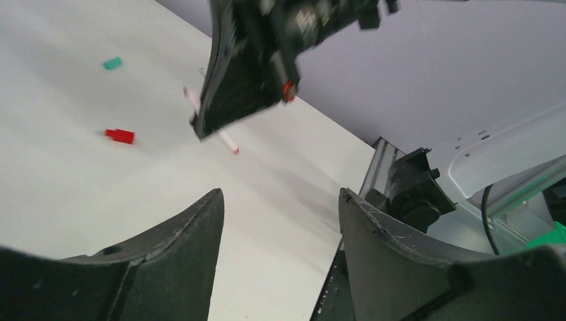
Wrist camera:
nearer the camera, the spot at pixel (340, 18) or the teal cap seen at (111, 63) = the spot at pixel (340, 18)
the spot at pixel (21, 75) z-depth = 15.1 inches
point-to-point distance the spot at pixel (209, 142)–the teal cap seen at (111, 63) = 8.5 inches
distance from camera to the spot at pixel (444, 307) = 2.2 inches
the spot at pixel (27, 152) range from camera = 12.4 inches
shallower of the spot at pixel (209, 142) and the spot at pixel (297, 41) = the spot at pixel (297, 41)
